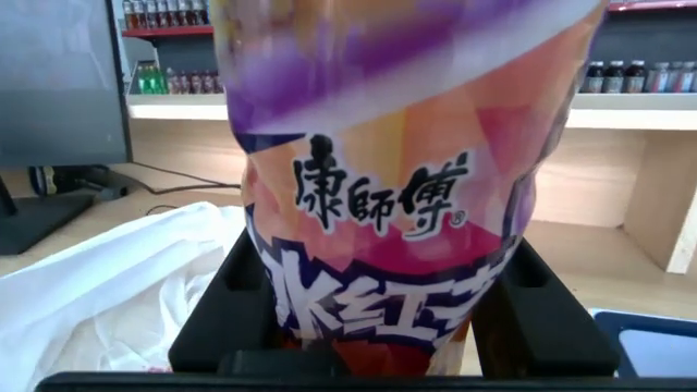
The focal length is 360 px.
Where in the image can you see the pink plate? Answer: I can't answer that: there isn't a pink plate in the photo.
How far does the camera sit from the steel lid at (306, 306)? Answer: I don't see a steel lid.
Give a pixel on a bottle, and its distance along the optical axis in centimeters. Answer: (404, 196), 6 cm
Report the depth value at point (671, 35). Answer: The camera sees point (671, 35) at a depth of 151 cm.
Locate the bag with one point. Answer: (120, 294)
